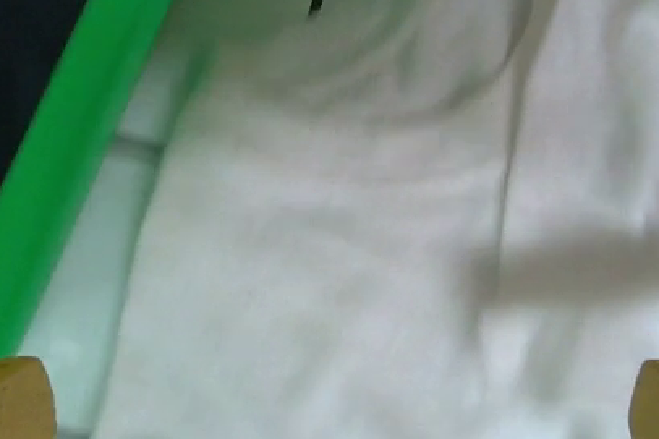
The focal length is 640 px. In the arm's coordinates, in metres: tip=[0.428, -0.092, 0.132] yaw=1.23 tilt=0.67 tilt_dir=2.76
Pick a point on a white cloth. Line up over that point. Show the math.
White cloth: pixel (546, 162)
Going straight down, the gripper lands at: (325, 335)
Gap right in the picture ≈ 0.077 m
Gap up in the picture ≈ 0.059 m
Picture right, in the arm's axes = (cos(yaw), sin(yaw)) = (cos(1.23), sin(1.23)) = (0.334, 0.942)
Picture up, in the arm's axes = (-sin(yaw), cos(yaw)) = (-0.942, 0.334)
Move = gap right × picture right + gap up × picture up = 0.077 × (0.334, 0.942) + 0.059 × (-0.942, 0.334) = (-0.030, 0.092) m
New position = tip + move = (0.428, -0.092) + (-0.030, 0.092) = (0.398, 0.000) m
Distance to move = √((-0.030)² + 0.092²) = 0.097 m
Already lined up (within 0.02 m)? 0.097 ≥ 0.02, so no
